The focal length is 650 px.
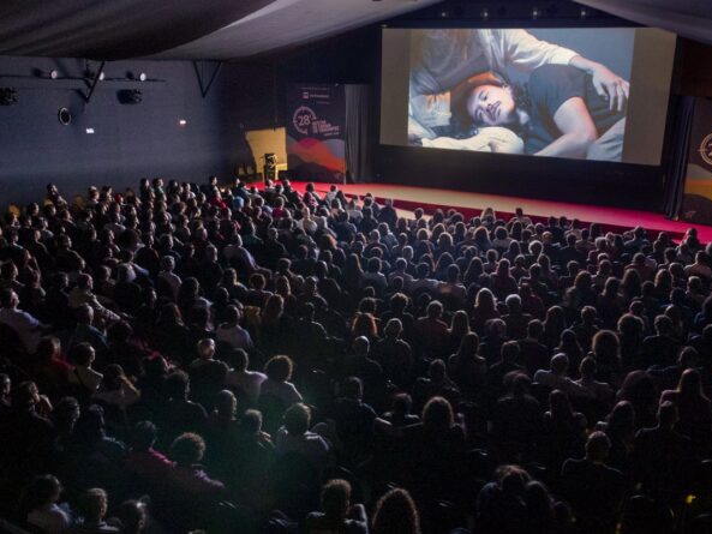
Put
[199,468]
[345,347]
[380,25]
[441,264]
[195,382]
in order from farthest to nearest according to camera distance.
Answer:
1. [380,25]
2. [441,264]
3. [345,347]
4. [195,382]
5. [199,468]

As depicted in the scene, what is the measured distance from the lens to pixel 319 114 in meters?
17.2

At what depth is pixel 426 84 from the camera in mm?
16258

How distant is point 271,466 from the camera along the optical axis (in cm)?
392

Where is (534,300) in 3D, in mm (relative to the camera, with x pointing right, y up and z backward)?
(1904, -358, -6837)

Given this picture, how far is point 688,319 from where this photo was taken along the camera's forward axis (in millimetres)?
6822

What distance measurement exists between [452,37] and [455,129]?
216cm

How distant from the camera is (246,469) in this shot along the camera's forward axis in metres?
3.98

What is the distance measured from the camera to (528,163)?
15.5 metres

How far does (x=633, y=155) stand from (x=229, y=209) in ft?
28.9

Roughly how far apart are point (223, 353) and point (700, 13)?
836 centimetres

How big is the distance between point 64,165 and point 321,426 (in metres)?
11.2

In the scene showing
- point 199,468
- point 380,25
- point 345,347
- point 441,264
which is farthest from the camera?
point 380,25

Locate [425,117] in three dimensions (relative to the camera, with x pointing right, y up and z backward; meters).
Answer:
(1.78, 3.83, -16.46)

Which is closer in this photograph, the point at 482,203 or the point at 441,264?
the point at 441,264

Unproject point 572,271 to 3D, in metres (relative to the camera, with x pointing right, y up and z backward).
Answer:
(2.64, -0.06, -7.83)

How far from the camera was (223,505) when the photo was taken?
358 cm

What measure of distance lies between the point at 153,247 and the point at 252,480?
544cm

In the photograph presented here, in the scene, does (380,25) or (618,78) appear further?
(380,25)

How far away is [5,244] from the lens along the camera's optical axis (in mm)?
7975

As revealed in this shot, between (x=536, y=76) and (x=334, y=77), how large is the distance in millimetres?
5845

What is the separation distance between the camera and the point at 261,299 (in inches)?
266
